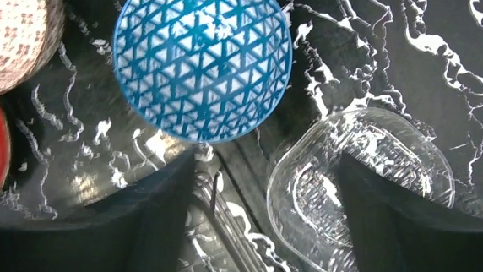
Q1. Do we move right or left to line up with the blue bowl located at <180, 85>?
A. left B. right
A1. A

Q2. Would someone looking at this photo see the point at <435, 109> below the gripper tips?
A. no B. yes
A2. A

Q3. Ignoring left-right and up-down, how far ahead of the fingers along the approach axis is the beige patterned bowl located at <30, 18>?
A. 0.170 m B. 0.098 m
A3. B

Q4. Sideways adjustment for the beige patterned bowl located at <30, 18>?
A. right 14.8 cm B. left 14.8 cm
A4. B

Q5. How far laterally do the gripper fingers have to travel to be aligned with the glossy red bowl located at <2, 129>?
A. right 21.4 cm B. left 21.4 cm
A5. B

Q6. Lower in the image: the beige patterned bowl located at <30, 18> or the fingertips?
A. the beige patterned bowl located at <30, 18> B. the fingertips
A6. B

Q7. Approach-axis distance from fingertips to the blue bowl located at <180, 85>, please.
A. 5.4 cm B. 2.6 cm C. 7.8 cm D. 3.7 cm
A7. C

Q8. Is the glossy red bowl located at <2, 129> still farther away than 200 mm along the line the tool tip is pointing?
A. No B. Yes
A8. A

